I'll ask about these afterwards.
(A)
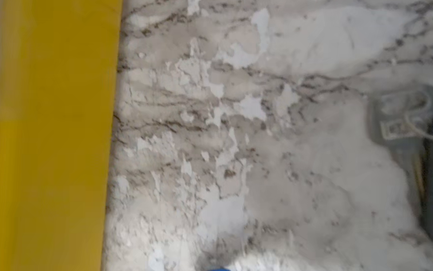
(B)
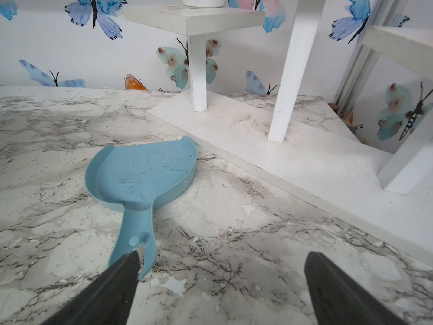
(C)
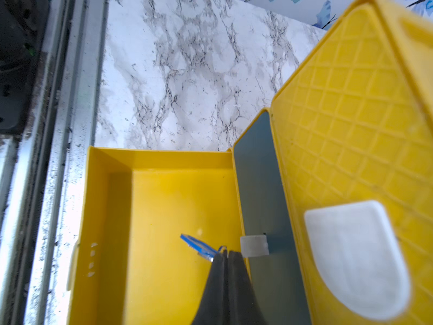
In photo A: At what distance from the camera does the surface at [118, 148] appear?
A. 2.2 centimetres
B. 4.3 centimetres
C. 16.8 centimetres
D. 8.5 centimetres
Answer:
C.
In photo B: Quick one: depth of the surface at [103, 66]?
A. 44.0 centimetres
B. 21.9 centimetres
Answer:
A.
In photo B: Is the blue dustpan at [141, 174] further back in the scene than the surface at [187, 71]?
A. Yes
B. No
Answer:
B.
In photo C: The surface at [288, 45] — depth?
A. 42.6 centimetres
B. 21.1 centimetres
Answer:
A.
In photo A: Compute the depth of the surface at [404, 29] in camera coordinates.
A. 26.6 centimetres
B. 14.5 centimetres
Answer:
B.
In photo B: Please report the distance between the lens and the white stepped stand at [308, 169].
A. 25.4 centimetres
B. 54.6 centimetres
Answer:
A.
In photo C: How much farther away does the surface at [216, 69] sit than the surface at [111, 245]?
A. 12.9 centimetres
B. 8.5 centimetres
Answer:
A.
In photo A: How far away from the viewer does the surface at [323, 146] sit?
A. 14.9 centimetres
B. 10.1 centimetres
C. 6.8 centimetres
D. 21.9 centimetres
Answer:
A.
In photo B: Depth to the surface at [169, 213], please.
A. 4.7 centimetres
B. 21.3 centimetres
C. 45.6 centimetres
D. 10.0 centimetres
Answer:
B.
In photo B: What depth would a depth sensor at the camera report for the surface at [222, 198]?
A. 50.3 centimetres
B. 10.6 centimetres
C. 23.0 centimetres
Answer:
C.
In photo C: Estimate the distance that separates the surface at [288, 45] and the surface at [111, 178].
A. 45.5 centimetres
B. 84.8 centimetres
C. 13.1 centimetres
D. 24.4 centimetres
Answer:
A.
